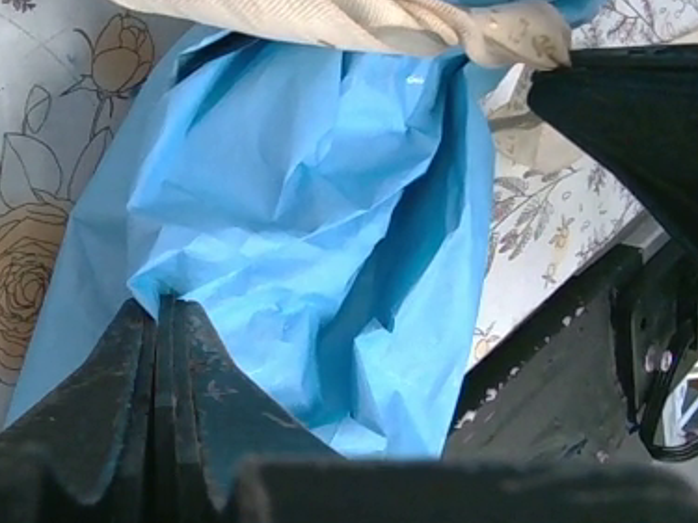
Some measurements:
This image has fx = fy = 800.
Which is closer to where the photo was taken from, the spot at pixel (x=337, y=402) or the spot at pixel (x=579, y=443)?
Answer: The spot at pixel (x=337, y=402).
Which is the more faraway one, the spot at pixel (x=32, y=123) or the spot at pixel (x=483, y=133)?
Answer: The spot at pixel (x=483, y=133).
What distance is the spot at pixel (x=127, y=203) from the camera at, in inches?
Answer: 5 inches.
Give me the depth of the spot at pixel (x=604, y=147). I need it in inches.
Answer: 8 inches.
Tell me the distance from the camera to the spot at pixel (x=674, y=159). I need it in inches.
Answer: 8 inches.
